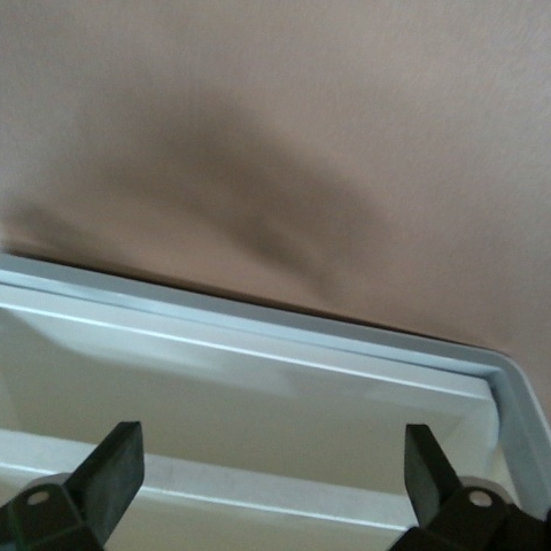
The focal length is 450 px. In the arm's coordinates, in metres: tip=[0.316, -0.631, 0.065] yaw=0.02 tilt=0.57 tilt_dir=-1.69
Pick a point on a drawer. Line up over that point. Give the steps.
Drawer: at (276, 344)
Where the gripper would land: (274, 448)
Gap right in the picture: about -0.006 m
Gap up in the picture: about 0.000 m
Picture right, in the arm's axes = (cos(yaw), sin(yaw)) = (cos(0.02), sin(0.02)) = (1.000, 0.020)
Picture up, in the arm's axes = (-sin(yaw), cos(yaw)) = (-0.020, 1.000)
Move = gap right * picture right + gap up * picture up = -0.006 * (1.000, 0.020) + 0.000 * (-0.020, 1.000) = (-0.006, 0.000) m
Target = tip + move = (0.316, -0.631) + (-0.006, 0.000) = (0.310, -0.631) m
Length of the move = sqrt((-0.006)^2 + 0.000^2) = 0.006 m
Already lined up (within 0.02 m)? 0.006 < 0.02, so yes
